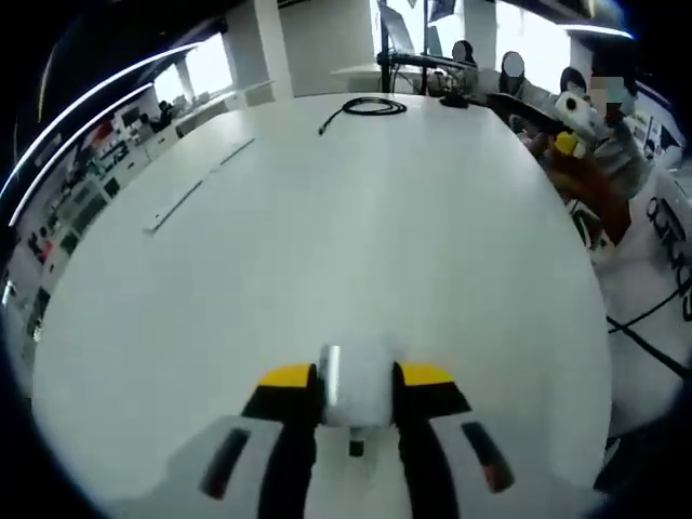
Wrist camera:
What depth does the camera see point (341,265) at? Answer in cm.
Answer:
~18.1cm.
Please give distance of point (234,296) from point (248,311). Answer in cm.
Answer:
~2.2cm.
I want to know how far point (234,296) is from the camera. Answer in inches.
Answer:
~6.7in.
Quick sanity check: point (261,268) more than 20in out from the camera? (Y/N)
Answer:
N.
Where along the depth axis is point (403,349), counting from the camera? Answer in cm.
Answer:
~13.4cm.
